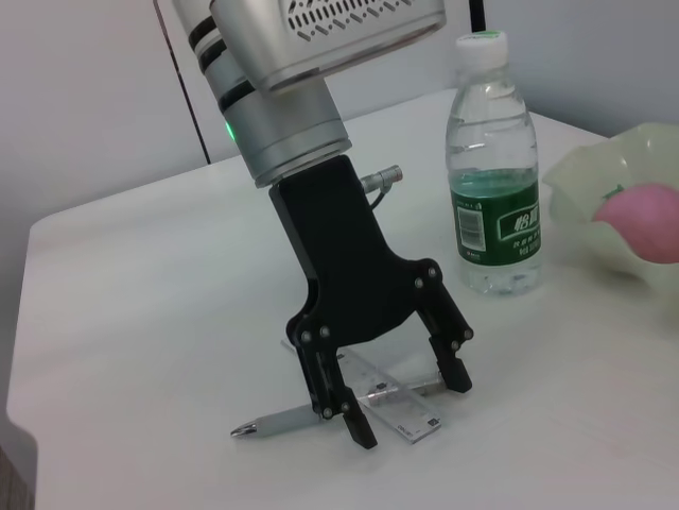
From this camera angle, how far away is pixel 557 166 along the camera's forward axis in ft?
1.620

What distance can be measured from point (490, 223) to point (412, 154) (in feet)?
1.052

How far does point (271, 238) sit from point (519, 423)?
0.327 metres

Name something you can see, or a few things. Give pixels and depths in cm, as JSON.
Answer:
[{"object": "bottle", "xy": [490, 159], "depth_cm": 41.0}, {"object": "pink peach", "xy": [642, 218], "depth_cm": 42.1}]

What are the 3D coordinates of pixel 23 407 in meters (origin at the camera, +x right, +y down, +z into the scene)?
(-0.228, 0.106, 0.458)

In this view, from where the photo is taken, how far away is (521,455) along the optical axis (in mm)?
338

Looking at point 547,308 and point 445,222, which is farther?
point 445,222

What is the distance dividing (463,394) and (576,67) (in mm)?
480

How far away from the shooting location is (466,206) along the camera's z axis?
430 mm

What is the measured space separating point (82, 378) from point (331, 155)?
28.2cm

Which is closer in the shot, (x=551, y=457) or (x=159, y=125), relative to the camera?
(x=551, y=457)

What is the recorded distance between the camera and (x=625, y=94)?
654 mm

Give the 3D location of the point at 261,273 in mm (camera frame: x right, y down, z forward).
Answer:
(-74, 14, 559)

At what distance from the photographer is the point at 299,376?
1.404 feet

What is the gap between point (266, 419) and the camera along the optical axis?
0.388m

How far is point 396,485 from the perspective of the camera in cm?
33.7

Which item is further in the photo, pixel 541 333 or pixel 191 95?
pixel 191 95

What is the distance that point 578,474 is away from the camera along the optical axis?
32.1 cm
